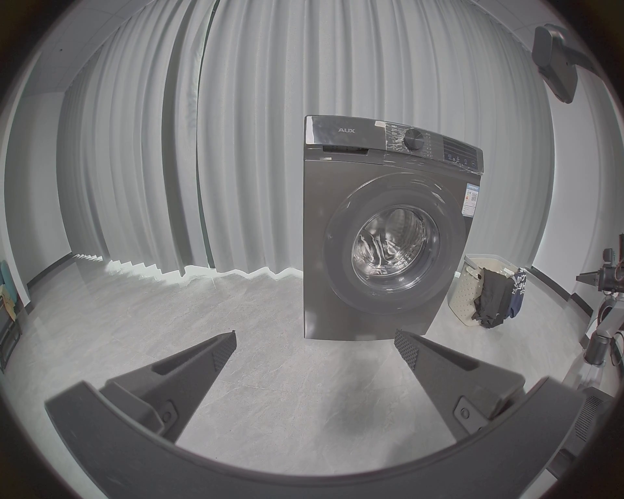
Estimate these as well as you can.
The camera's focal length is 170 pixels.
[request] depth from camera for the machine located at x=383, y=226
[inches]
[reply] 19.0
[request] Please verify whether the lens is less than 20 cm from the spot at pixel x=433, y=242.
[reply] No
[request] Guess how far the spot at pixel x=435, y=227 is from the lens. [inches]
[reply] 17.7
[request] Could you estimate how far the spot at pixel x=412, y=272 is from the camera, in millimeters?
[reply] 545
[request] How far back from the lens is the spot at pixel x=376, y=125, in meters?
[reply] 0.366
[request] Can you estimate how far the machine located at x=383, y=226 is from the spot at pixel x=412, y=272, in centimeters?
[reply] 21.7
